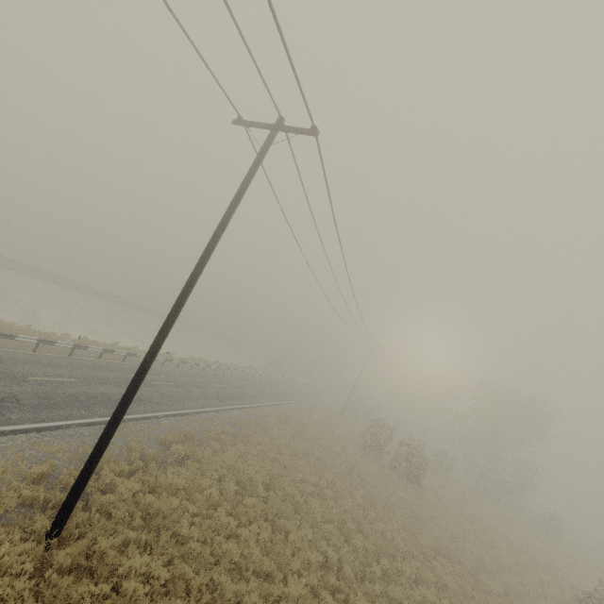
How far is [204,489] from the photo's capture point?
11891 mm

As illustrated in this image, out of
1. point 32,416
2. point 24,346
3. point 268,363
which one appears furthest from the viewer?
point 268,363

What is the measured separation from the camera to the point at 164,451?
13.3m

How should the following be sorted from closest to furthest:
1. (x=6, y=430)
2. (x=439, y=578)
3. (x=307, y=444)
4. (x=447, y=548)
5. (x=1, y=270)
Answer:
(x=6, y=430)
(x=439, y=578)
(x=447, y=548)
(x=307, y=444)
(x=1, y=270)

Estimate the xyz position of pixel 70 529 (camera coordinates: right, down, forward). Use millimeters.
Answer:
(-5823, 5728, 7590)

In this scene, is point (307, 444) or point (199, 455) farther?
point (307, 444)

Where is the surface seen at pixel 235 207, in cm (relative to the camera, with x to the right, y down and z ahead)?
(-182, -260, 828)

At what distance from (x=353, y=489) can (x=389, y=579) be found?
6.92 m

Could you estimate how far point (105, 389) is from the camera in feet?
52.4

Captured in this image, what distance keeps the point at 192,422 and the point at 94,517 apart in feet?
33.1

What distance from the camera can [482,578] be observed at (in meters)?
14.9

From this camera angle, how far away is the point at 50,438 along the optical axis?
10688 millimetres

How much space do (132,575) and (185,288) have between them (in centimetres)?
676

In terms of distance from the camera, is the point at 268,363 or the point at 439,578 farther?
the point at 268,363

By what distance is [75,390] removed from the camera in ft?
47.2

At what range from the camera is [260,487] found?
13227 millimetres

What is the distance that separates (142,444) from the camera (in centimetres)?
1227

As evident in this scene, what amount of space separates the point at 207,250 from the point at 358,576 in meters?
12.8

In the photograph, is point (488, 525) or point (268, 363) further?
point (268, 363)
